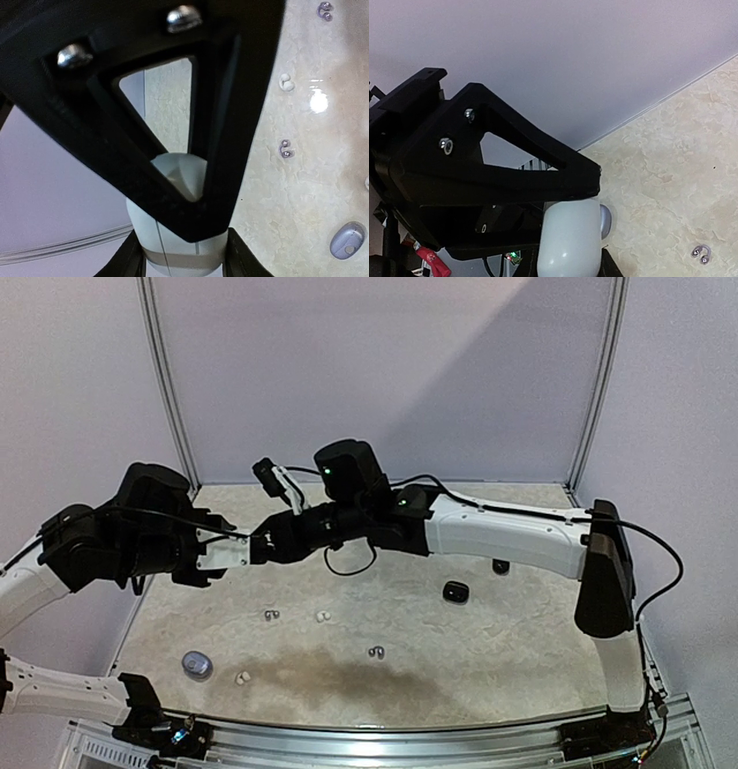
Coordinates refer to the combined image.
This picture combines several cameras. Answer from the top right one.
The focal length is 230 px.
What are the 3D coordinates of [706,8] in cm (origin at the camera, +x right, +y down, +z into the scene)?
(34.8, -30.5, 37.4)

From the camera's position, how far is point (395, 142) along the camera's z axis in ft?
0.237

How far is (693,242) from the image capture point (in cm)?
25.7

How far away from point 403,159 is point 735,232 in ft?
1.196

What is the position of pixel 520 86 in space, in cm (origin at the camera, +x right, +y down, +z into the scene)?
(-7.3, -11.4, 48.0)

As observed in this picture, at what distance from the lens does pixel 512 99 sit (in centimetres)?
49.9

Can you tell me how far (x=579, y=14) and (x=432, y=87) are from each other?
14.97 inches

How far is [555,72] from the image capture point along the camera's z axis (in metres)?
0.466

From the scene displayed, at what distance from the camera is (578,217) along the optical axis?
0.266 ft

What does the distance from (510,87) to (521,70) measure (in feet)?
0.152

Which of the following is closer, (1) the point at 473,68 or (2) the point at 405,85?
(2) the point at 405,85

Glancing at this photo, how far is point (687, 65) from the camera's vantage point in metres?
0.465

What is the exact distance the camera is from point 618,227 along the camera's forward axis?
0.350 metres

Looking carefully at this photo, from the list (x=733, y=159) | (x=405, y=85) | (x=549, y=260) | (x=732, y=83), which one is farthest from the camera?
(x=732, y=83)

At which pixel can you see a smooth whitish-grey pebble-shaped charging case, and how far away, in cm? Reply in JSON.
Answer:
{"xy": [569, 237], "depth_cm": 7.3}

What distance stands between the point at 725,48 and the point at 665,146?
34.9 cm

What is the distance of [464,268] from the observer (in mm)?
498

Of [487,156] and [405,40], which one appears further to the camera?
[487,156]
